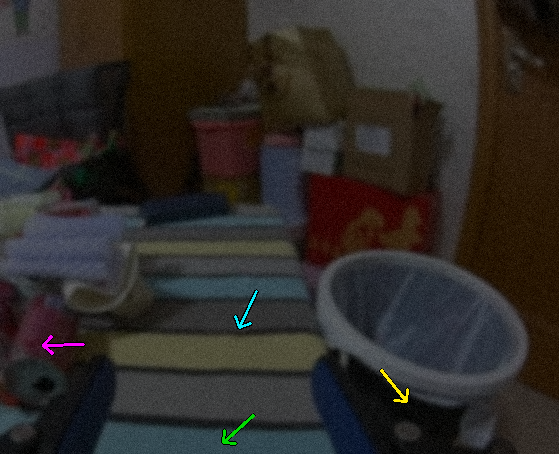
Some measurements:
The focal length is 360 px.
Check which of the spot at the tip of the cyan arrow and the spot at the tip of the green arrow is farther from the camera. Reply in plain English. From the camera's viewpoint, the farther of the spot at the tip of the cyan arrow and the spot at the tip of the green arrow is the spot at the tip of the cyan arrow.
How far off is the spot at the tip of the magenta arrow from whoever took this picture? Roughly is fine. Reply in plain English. From the lens, the spot at the tip of the magenta arrow is about 0.19 m away.
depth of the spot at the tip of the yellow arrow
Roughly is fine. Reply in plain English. The depth at the spot at the tip of the yellow arrow is 0.25 m.
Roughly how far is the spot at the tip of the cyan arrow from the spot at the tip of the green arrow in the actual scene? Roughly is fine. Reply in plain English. distance from the spot at the tip of the cyan arrow to the spot at the tip of the green arrow is roughly 0.12 m
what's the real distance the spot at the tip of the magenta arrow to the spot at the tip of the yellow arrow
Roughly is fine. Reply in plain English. A string stretched from the spot at the tip of the magenta arrow to the spot at the tip of the yellow arrow would measure 0.28 m.
